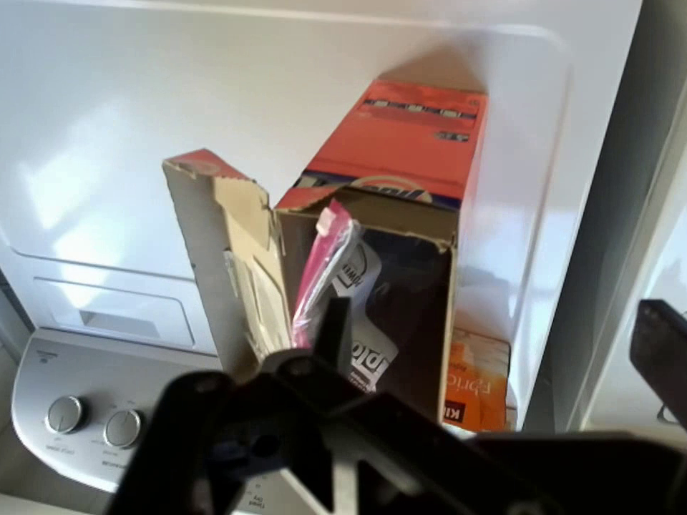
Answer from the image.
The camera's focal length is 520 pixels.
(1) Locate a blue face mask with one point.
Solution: No blue face mask in this image
(2) At which pixel can you see any box, and how far away, in centimetres?
Solution: (409, 151), 35.2 cm
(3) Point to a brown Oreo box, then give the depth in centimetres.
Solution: No brown Oreo box in view
(4) Depth to the spot at (517, 184), please. [centimetres] Digits only.
Solution: 47.0
